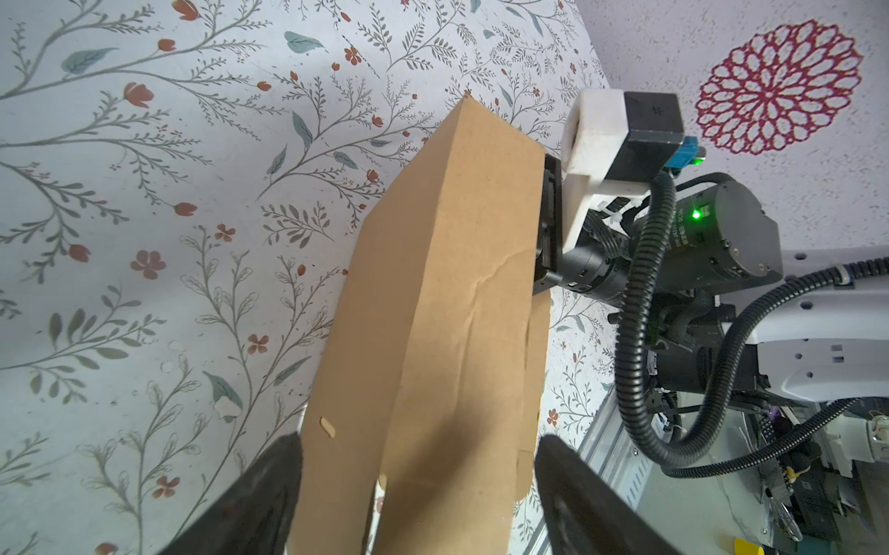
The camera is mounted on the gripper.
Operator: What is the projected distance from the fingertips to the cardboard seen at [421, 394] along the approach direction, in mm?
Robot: 17 millimeters
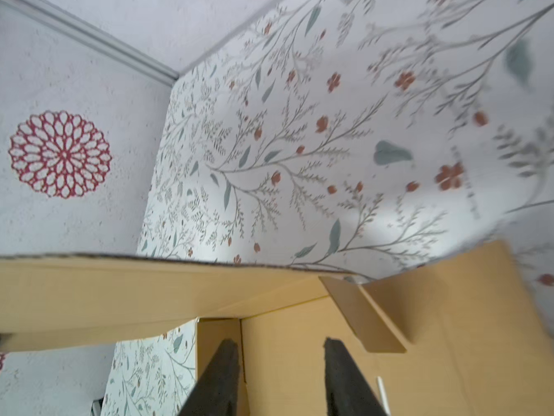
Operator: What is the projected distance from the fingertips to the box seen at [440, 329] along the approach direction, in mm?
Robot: 54 millimeters
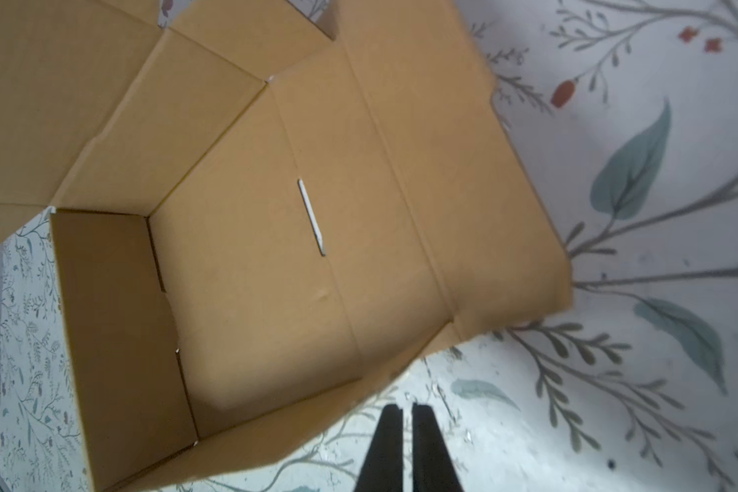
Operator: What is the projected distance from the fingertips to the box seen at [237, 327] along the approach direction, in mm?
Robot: 82 millimeters
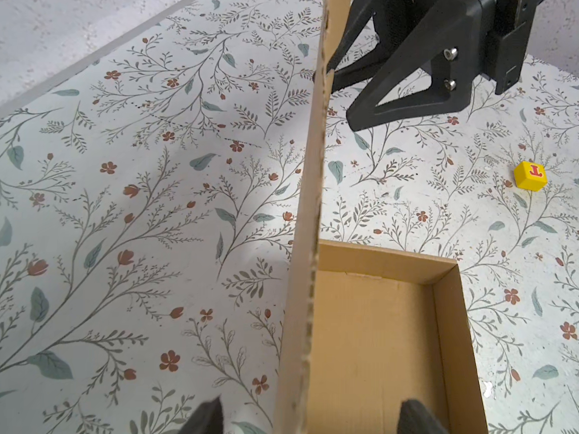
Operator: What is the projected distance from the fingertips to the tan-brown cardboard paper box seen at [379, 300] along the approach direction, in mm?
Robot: 196 millimeters
